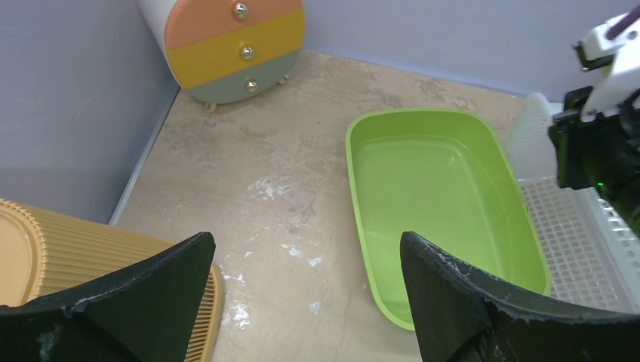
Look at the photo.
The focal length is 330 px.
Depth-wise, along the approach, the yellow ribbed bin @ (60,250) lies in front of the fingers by 2.7 cm.
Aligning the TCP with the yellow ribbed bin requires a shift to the left.
